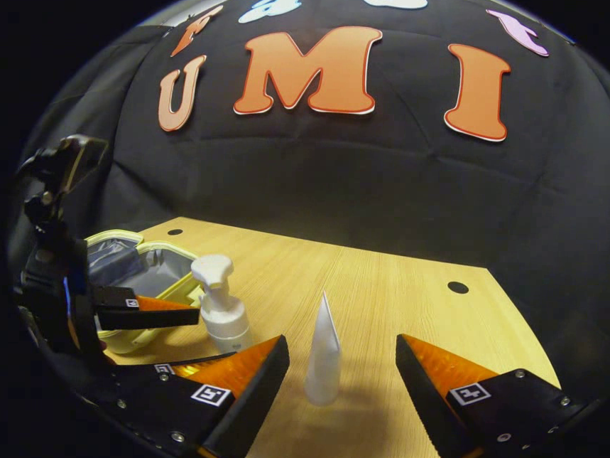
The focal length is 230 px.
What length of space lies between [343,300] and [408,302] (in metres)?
0.123

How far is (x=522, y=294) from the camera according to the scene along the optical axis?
0.441 meters

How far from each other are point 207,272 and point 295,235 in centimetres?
47.3

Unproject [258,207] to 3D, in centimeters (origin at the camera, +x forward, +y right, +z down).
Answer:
(63.9, -13.4, -7.0)

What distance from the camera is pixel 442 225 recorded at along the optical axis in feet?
1.568

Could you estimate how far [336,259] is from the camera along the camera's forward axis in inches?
20.84

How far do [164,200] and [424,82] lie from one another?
0.927 metres

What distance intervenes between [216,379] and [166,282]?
1.302 ft

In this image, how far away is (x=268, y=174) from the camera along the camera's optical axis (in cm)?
57.5

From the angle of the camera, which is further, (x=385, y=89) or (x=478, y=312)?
(x=385, y=89)

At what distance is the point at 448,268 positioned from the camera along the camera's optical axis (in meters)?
0.484

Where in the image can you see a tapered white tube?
(323, 355)

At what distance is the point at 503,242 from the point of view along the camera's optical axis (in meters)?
0.422

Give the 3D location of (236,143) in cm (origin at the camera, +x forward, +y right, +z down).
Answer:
(55.8, -19.2, -25.9)

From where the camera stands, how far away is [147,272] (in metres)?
0.417

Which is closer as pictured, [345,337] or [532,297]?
[345,337]

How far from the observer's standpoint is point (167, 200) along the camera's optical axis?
0.762m

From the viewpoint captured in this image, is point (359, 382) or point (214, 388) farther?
point (359, 382)
